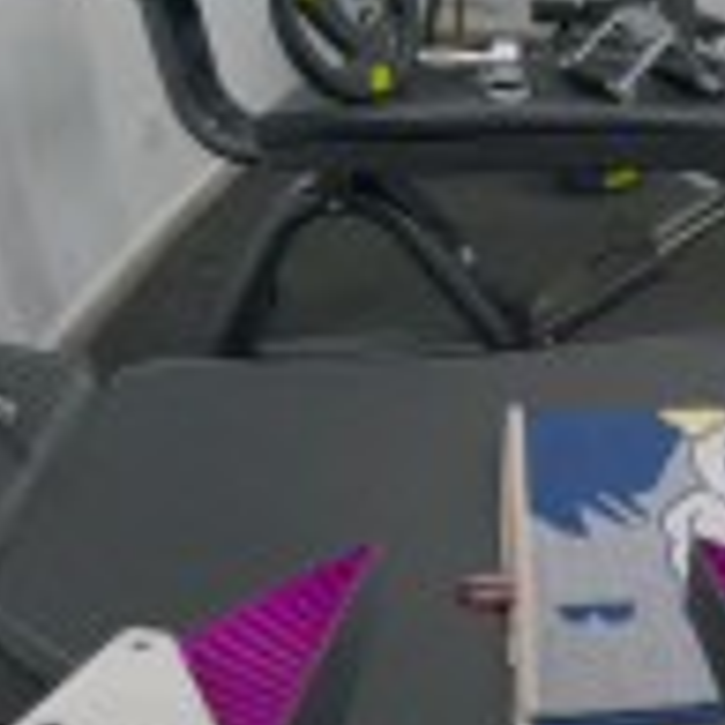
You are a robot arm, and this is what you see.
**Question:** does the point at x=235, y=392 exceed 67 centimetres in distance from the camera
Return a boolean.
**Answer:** False

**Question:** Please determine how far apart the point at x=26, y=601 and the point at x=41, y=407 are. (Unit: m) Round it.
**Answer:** Roughly 0.19 metres in a straight line.

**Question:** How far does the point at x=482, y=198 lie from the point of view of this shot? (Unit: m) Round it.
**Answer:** It's roughly 1.98 metres from the lens.

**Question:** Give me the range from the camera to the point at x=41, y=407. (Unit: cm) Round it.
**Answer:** 47 centimetres.

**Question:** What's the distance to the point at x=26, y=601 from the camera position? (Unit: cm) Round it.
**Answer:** Estimated at 32 centimetres.

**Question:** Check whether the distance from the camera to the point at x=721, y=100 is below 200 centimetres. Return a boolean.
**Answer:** True

